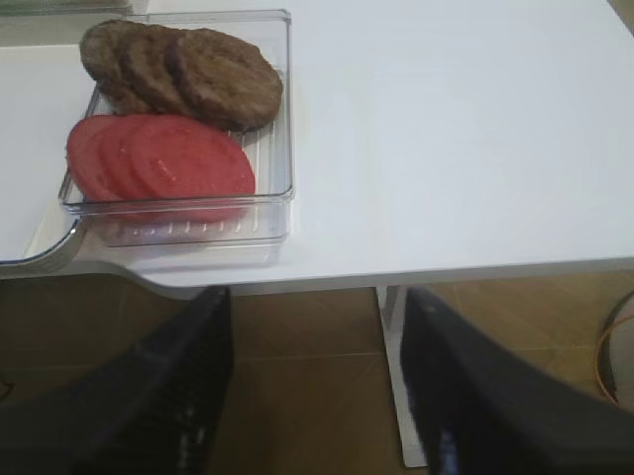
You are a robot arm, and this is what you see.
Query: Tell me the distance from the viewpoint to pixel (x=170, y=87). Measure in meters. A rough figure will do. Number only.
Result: 0.33
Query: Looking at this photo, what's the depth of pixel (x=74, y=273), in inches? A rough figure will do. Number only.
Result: 12
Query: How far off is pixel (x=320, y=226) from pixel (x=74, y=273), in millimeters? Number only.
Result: 161
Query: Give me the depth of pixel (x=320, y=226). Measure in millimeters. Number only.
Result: 325
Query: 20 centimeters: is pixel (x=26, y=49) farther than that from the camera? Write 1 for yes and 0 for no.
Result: 1
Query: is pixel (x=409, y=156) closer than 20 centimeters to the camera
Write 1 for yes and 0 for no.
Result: 0
